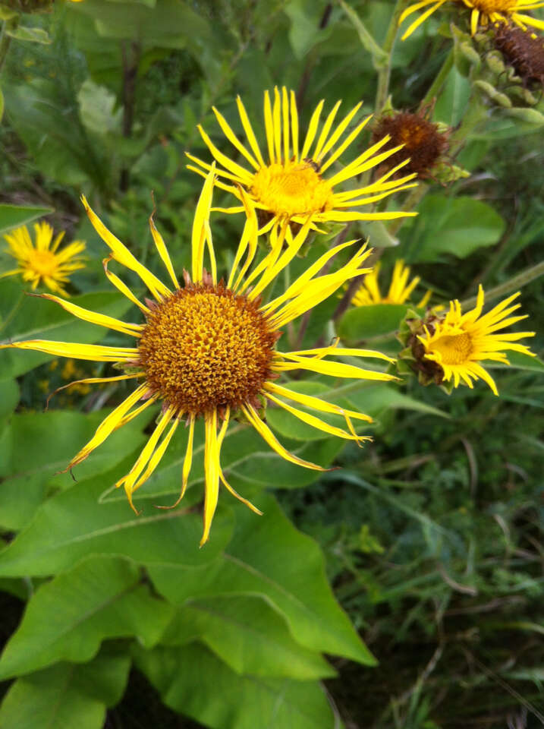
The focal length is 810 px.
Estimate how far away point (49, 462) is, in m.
0.252
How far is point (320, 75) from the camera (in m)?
0.333
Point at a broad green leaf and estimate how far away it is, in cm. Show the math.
Location: (271, 580)
Edges: (151, 565), (374, 661)
Span in the image = sqrt((374 - 151)^2 + (661 - 565)^2) = 243 px
Actual span: about 7.8 cm
Depth = focal length * actual span / span in the image = 810 * 7.8 / 243 = 26.0 cm
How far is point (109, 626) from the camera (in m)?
0.253
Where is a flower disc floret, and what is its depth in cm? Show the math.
Location: (206, 349)
Edges: (138, 348), (272, 349)
Span in the image = sqrt((272 - 138)^2 + (349 - 348)^2) = 134 px
Actual span: about 3.2 cm
Depth = focal length * actual span / span in the image = 810 * 3.2 / 134 = 19.3 cm
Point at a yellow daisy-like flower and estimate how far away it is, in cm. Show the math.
Location: (301, 166)
Edges: (187, 155), (410, 187)
Span in the image = sqrt((410 - 187)^2 + (187 - 155)^2) = 225 px
Actual span: about 6.0 cm
Depth = focal length * actual span / span in the image = 810 * 6.0 / 225 = 21.6 cm
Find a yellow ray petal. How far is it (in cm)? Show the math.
Location: (211, 474)
Edges: (202, 545), (214, 410)
Span in the image = sqrt((214 - 202)^2 + (545 - 410)^2) = 136 px
Actual span: about 3.1 cm
Depth = focal length * actual span / span in the image = 810 * 3.1 / 136 = 18.5 cm
